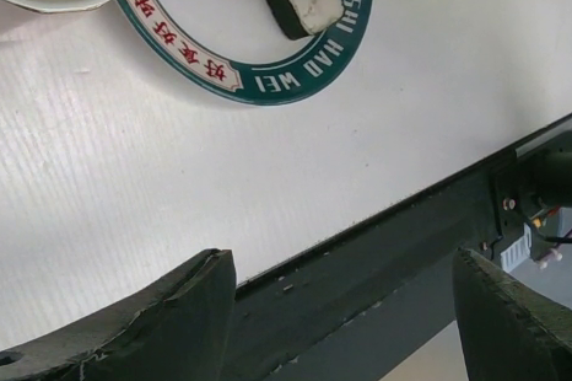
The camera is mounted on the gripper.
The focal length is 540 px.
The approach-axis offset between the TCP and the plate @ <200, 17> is twenty centimetres.
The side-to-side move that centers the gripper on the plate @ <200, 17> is nine centimetres left.
